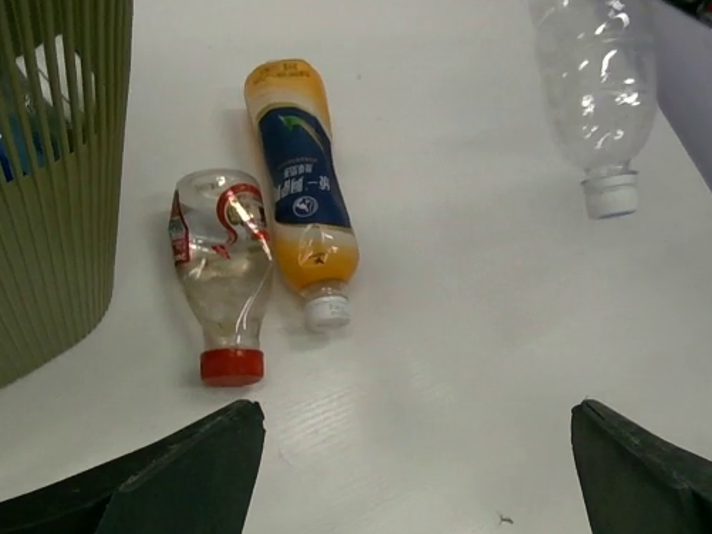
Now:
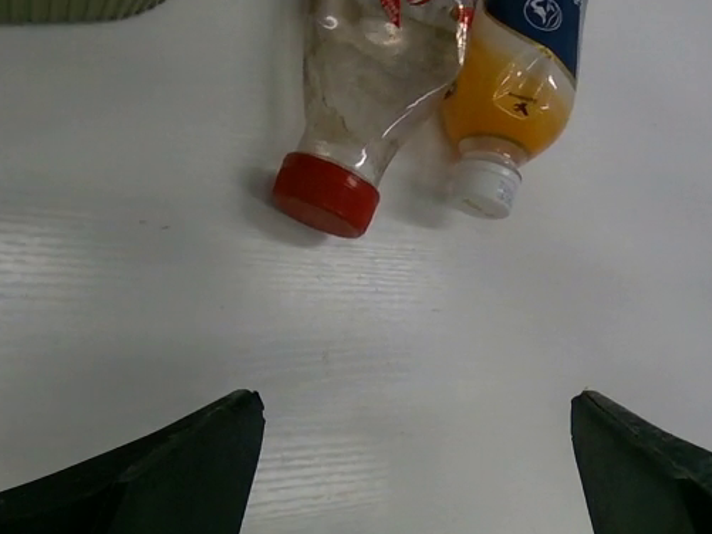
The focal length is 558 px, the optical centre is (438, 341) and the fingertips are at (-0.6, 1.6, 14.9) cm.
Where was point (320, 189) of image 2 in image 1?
[223, 366]
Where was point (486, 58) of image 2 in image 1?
[288, 246]
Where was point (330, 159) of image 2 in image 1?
[223, 346]
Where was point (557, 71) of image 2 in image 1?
[327, 231]
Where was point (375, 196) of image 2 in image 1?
[259, 353]
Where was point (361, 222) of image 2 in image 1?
[257, 371]
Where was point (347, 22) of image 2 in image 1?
[201, 271]
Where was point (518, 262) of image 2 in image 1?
[385, 339]
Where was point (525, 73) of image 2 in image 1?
[310, 243]
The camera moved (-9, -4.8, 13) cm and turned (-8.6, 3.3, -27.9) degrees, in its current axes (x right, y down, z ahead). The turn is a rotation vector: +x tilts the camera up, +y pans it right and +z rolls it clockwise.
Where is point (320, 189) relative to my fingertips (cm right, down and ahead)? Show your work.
In image 1: (223, 366)
Lens distortion: small
Corrected for the turn = (223, 366) rotated by (8.6, -3.3, 27.9) degrees = (216, 169)
Disparity in x = 216 − 320 = -104 px
Pixels from centre = 216 − 438 = -222 px
Depth = (focal length × move right − pixels from centre × move ahead) / disparity = (558 × (-9) − (-222) × 13) / (-104) = (-5022 − (-2886)) / (-104) = -2136 / (-104) = 20.5 cm
Right of the camera = (x − centre x) × depth / focal length = (320 − 438) × 20.5 / 558 = -4.3 cm
Down from the camera = (y − centre y) × depth / focal length = (189 − 341) × 20.5 / 558 = -5.6 cm
From the fingertips = (right, down, depth) − fingertips = (-4.3, -5.6, 20.5) − (-0.6, 1.6, 14.9) = (-3.7, -7.2, 5.6) cm
Would closing now pinch that exact spot? no
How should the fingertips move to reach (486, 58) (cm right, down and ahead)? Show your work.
In image 1: (288, 246)
Lens distortion: small
Corrected for the turn = (288, 246) rotated by (8.6, -3.3, 27.9) degrees = (333, 86)
Disparity in x = 333 − 486 = -153 px
Pixels from centre = 333 − 438 = -105 px
Depth = (focal length × move right − pixels from centre × move ahead) / disparity = (558 × (-9) − (-105) × 13) / (-153) = (-5022 − (-1365)) / (-153) = -3657 / (-153) = 23.9 cm
Right of the camera = (x − centre x) × depth / focal length = (486 − 438) × 23.9 / 558 = 2.1 cm
Down from the camera = (y − centre y) × depth / focal length = (58 − 341) × 23.9 / 558 = -12.1 cm
From the fingertips = (right, down, depth) − fingertips = (2.1, -12.1, 23.9) − (-0.6, 1.6, 14.9) = (2.7, -13.7, 9.0) cm
Would closing now pinch that exact spot? no
